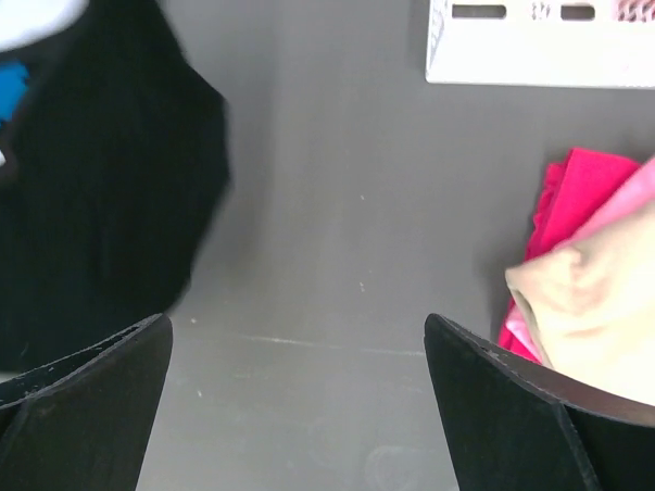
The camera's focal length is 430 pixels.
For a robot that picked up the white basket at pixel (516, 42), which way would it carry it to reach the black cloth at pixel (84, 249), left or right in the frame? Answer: Left
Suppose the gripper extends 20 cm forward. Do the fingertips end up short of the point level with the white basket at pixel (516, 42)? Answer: Yes
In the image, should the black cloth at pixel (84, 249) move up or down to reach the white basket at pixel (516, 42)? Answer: Up
